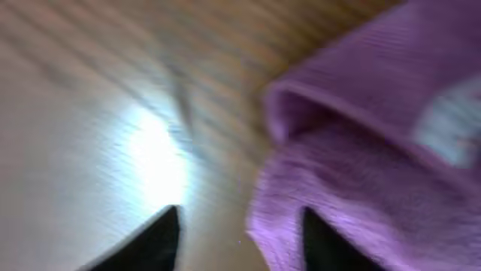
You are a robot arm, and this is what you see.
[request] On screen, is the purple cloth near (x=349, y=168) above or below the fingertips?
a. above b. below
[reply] a
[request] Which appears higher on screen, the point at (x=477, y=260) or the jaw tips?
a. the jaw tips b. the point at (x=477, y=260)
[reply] a
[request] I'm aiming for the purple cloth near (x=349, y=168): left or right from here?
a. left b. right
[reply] b
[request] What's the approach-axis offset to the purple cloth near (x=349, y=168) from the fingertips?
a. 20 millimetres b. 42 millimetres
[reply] a
